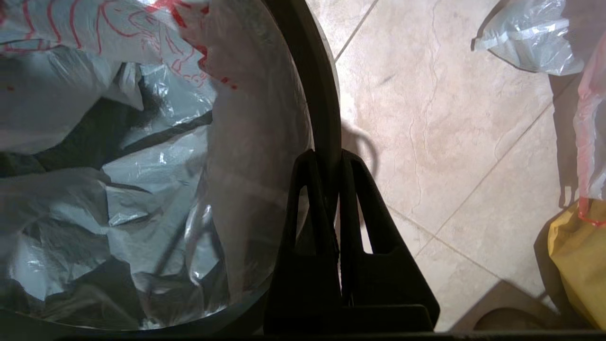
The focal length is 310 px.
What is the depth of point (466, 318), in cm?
59.2
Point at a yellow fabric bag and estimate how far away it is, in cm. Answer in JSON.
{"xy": [575, 239], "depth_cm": 49.3}
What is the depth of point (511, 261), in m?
0.55
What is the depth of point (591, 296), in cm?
46.0
